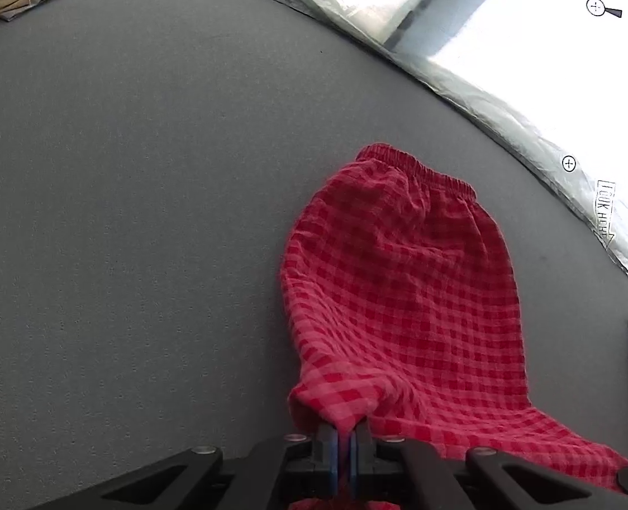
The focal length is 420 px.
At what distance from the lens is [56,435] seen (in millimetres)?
205

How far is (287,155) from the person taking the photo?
1.285 feet

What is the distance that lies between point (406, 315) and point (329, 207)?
101 millimetres

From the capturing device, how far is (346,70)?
1.678 feet

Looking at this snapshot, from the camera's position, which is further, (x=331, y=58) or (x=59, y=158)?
(x=331, y=58)

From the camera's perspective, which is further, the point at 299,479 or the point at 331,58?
the point at 331,58

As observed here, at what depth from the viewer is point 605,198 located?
0.62 meters

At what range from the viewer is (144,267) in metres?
0.28

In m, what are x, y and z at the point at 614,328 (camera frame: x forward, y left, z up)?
(0.547, -0.488, -0.102)

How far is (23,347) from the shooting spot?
0.721 feet

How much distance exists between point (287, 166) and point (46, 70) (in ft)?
0.89

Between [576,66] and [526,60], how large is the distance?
0.245ft

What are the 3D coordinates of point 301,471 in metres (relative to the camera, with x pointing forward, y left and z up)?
(0.091, 0.004, -0.051)

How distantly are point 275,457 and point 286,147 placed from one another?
0.34 metres

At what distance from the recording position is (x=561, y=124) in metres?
0.56

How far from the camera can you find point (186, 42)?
41.6 cm

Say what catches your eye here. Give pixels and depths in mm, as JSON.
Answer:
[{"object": "grey felt-covered desk", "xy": [95, 250], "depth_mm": 272}]

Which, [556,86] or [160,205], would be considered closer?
[160,205]
